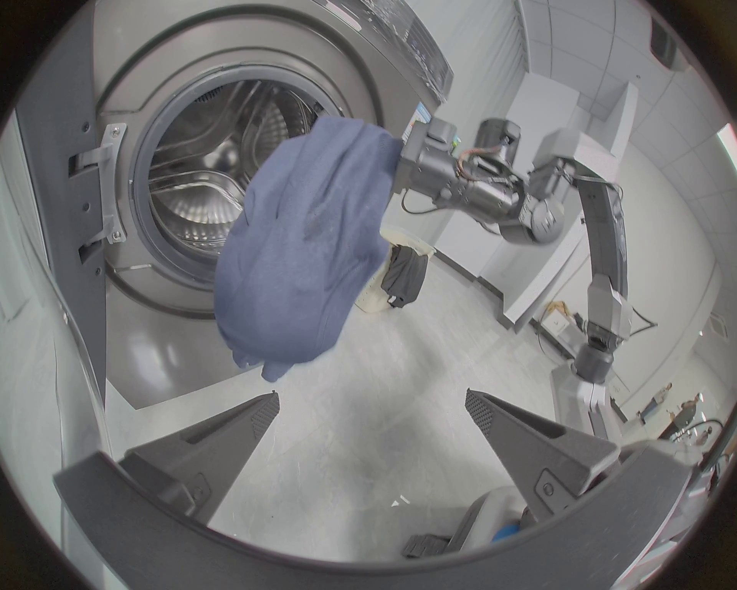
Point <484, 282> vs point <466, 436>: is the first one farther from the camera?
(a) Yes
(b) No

a

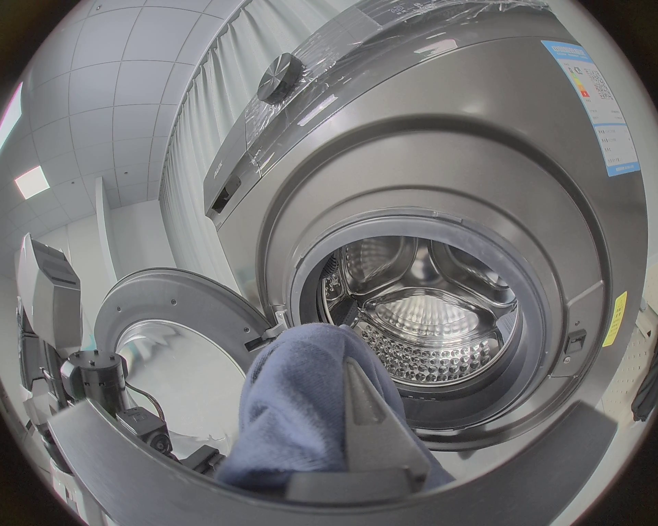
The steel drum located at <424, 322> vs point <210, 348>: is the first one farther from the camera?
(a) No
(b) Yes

b

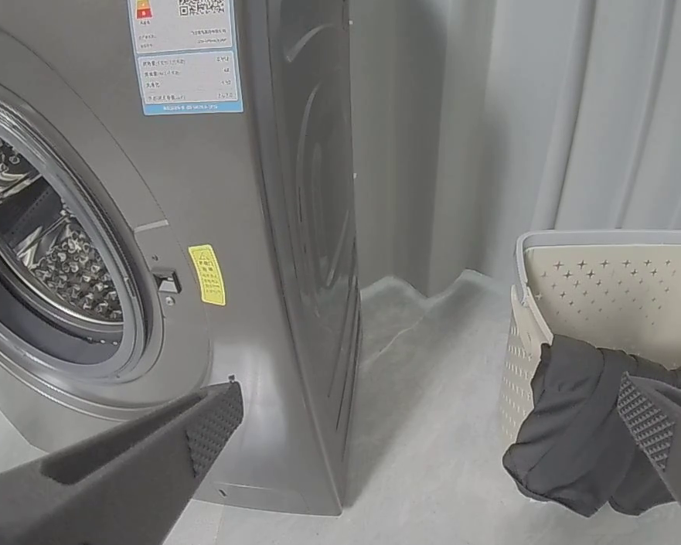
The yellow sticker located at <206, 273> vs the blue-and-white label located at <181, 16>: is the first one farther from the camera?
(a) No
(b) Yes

b

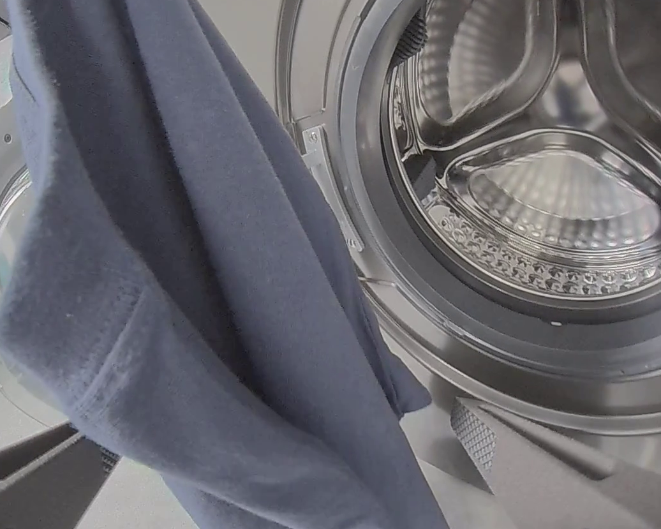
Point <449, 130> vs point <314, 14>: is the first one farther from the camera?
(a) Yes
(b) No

a

